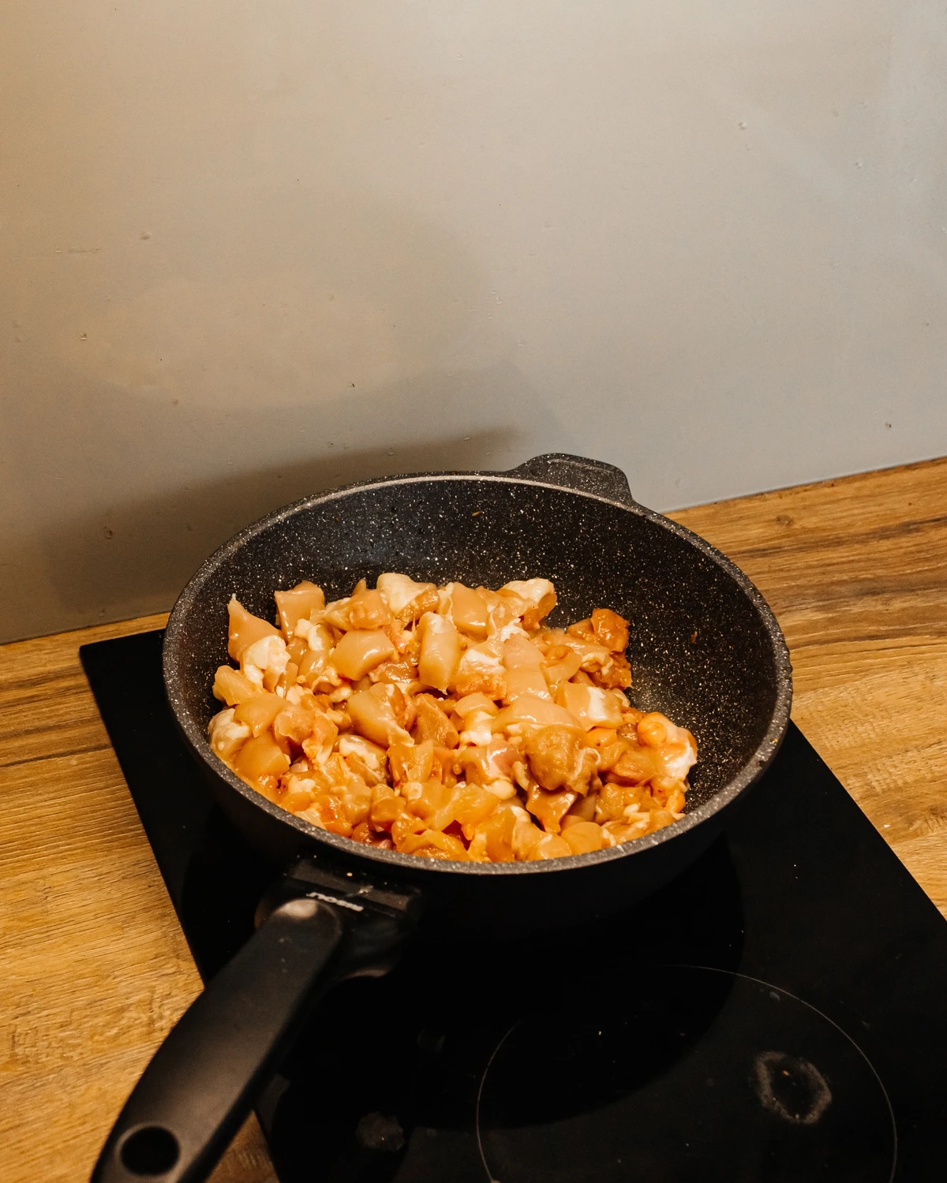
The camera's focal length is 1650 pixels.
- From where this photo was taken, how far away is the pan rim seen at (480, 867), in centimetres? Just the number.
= 64.5
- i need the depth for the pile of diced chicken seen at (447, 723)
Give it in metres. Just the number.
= 0.773
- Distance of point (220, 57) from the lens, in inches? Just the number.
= 29.0
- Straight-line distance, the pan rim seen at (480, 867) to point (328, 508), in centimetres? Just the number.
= 24.9
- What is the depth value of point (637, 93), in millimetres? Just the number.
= 801
